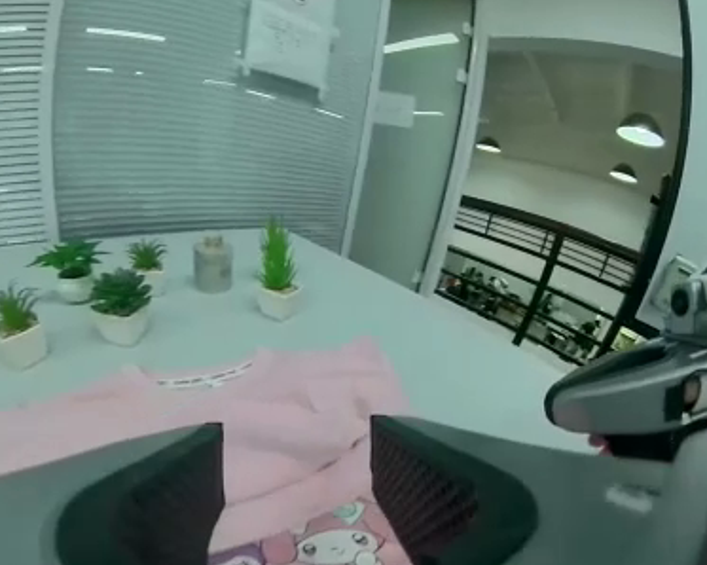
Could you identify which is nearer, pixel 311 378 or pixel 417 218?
pixel 311 378

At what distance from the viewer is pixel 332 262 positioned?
70.1cm

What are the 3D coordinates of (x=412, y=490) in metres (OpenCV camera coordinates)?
(0.019, 0.057, 0.071)

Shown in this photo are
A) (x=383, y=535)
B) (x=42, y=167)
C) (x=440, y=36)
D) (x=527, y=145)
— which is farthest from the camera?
(x=527, y=145)

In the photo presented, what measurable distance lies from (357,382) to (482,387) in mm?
189

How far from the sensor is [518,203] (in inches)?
191.82

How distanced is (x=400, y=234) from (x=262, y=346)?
168.6 cm

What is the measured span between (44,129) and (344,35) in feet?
3.41

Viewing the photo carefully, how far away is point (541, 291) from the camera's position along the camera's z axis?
5.951ft

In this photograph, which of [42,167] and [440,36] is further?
[440,36]

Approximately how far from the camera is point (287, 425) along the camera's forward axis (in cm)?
20.3

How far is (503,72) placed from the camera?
12.961 feet

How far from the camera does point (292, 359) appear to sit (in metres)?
0.32

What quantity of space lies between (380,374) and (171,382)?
0.722 ft

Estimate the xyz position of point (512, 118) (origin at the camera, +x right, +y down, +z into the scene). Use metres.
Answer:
(2.876, -2.801, 4.483)

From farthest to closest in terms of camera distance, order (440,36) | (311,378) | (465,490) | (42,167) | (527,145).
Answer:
(527,145)
(440,36)
(42,167)
(311,378)
(465,490)

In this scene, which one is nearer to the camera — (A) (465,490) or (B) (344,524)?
(A) (465,490)

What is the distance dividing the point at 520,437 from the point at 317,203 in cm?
102.4

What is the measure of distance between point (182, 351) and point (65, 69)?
2.522 ft

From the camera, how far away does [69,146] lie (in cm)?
45.1

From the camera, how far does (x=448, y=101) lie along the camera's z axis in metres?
1.69

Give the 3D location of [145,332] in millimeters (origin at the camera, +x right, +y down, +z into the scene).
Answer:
(-256, 64, 292)

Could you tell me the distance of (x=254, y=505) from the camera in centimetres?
15.8
